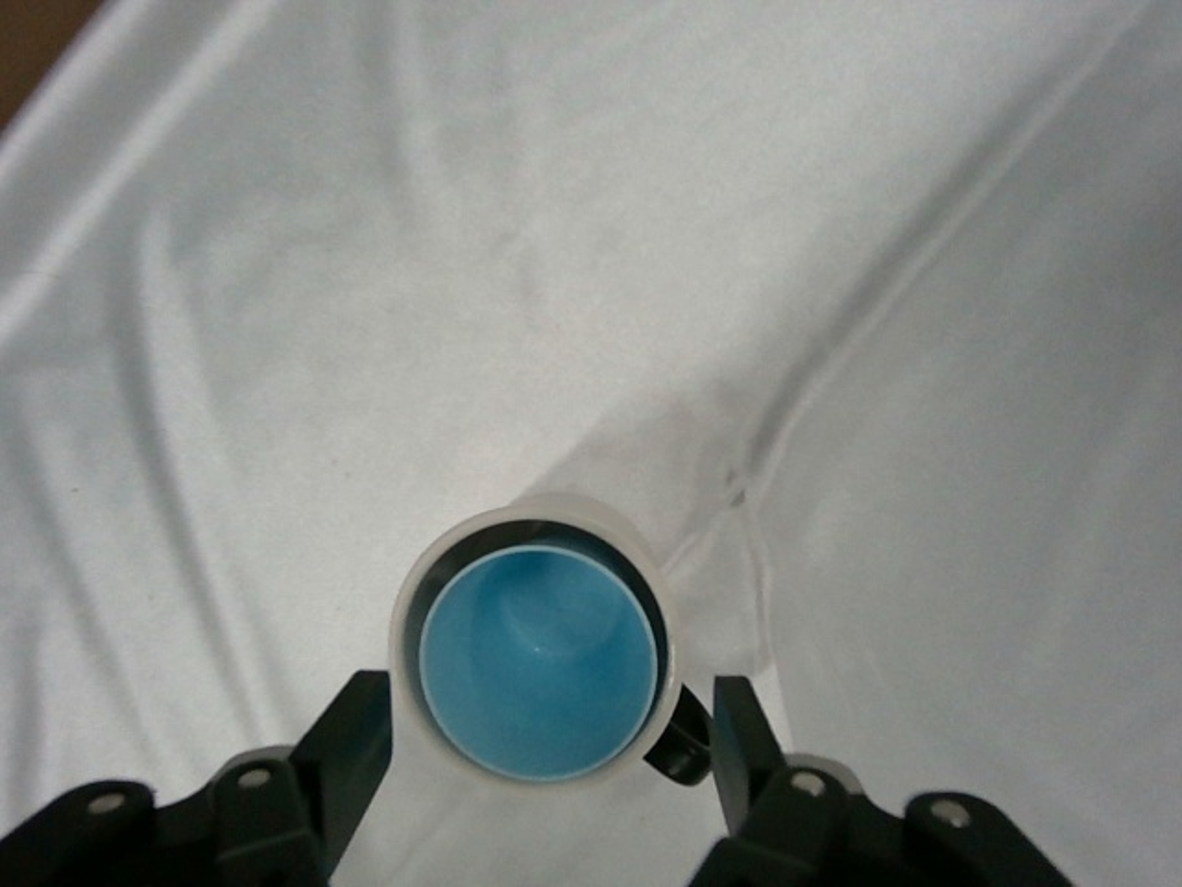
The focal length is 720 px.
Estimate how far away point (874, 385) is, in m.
0.30
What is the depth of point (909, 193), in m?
0.29
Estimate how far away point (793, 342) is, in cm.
30.0
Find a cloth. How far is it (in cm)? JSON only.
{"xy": [798, 281], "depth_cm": 29.9}
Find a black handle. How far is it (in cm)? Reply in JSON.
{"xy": [678, 756], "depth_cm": 26.0}
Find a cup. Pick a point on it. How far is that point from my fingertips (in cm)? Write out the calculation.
Where the fingertips would meet: at (551, 722), depth ≈ 16.4 cm
Cup: at (536, 664), depth ≈ 27.2 cm
Forward = object depth - fingertip depth = 27.2 - 16.4 = 10.8 cm
Right of the fingertips ≈ -1.3 cm
Down from the fingertips ≈ 1.9 cm
Total distance = √(forward² + right² + down²) = √(10.8² + (-1.3)² + 1.9²) = 11.0 cm
